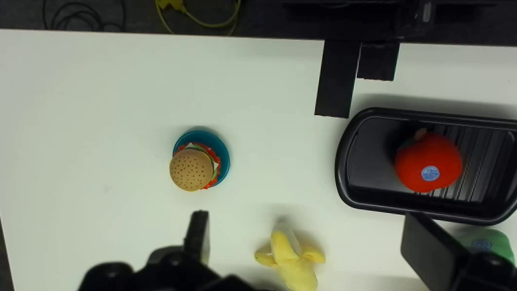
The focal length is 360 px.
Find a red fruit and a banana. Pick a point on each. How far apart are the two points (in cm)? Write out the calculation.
Red fruit: at (430, 167), depth ≈ 45.8 cm
Banana: at (296, 271), depth ≈ 56.9 cm
Gap across the image ≈ 22.1 cm
Depth gap = 56.9 − 45.8 = 11.1 cm
Distance = √(gap across the image² + depth gap²) = √(22.1² + 11.1²) = 24.7 cm
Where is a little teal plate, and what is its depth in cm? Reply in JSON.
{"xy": [222, 153], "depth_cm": 59.1}
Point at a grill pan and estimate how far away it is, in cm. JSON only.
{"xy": [373, 158], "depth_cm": 54.4}
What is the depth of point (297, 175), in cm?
58.4
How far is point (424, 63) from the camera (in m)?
0.492
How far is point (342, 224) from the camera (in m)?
0.589
